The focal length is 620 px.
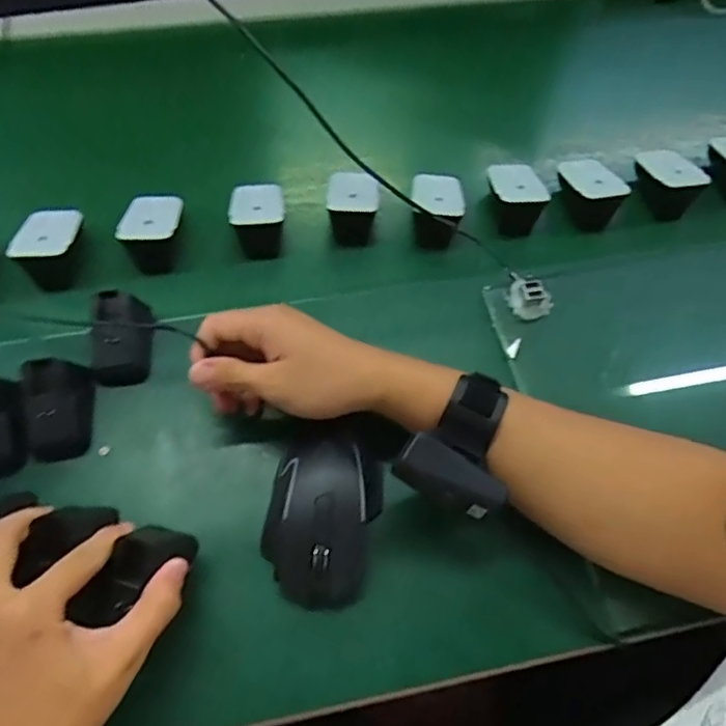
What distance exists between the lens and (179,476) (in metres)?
0.456

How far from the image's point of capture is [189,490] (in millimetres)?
452

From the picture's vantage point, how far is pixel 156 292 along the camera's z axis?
53.9 cm

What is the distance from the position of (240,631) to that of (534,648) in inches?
7.55

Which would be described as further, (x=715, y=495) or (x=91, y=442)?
(x=91, y=442)

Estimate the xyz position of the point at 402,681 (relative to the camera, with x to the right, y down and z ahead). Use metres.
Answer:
(0.025, 0.200, 0.388)

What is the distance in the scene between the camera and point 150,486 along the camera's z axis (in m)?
0.451

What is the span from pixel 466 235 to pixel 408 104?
11.69 inches

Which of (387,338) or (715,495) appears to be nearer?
(715,495)

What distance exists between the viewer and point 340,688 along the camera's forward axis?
15.17 inches

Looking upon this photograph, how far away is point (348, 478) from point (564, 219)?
30.9cm

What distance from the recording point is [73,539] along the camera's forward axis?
1.209ft

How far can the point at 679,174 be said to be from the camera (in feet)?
1.824

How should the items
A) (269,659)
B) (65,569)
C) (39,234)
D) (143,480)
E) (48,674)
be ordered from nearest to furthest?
(48,674)
(65,569)
(269,659)
(143,480)
(39,234)

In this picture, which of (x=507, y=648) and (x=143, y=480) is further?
(x=143, y=480)

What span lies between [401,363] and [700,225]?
356 millimetres

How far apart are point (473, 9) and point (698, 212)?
0.350 metres

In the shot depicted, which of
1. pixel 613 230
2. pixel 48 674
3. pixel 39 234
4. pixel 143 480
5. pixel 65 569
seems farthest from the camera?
pixel 613 230

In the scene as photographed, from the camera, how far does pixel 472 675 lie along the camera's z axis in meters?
0.393

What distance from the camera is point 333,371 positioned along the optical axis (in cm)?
39.9

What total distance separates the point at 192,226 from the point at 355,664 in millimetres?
370

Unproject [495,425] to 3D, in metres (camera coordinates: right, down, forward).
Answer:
(0.085, 0.040, 0.396)

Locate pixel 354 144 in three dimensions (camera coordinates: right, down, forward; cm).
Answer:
(-1.2, -28.9, 81.8)
